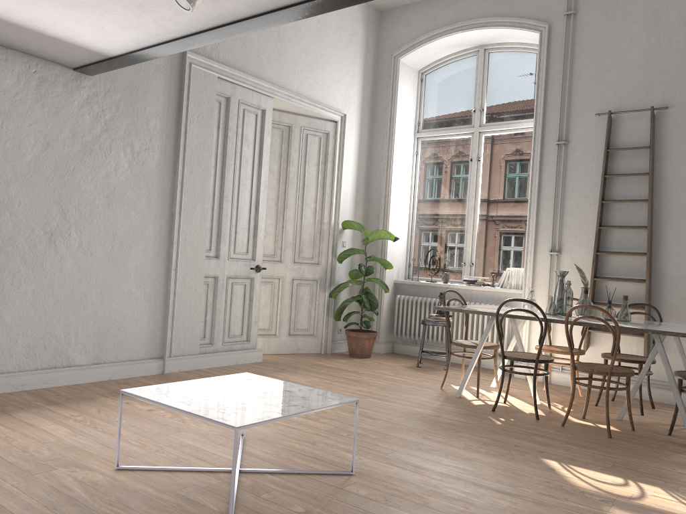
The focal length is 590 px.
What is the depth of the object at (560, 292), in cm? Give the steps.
Endpoints: (561, 270), (558, 314)
True size: about 38.7 cm
Apparent size = sqrt((561 - 558)^2 + (314 - 270)^2) = 44 px
Depth = focal length * true size / apparent size = 590 * 38.7 / 44 = 518.9 cm
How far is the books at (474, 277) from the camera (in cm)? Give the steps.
Endpoints: (462, 277), (489, 277)
True size: about 32.3 cm
Apparent size = 489 - 462 = 27 px
Depth = focal length * true size / apparent size = 590 * 32.3 / 27 = 705.8 cm
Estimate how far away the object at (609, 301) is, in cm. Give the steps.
Endpoints: (607, 285), (604, 318)
True size: about 26.7 cm
Apparent size = sqrt((607 - 604)^2 + (318 - 285)^2) = 33 px
Depth = focal length * true size / apparent size = 590 * 26.7 / 33 = 477.4 cm
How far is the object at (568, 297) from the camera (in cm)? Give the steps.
Endpoints: (567, 280), (565, 314)
True size: about 29.0 cm
Apparent size = sqrt((567 - 565)^2 + (314 - 280)^2) = 34 px
Depth = focal length * true size / apparent size = 590 * 29.0 / 34 = 503.2 cm
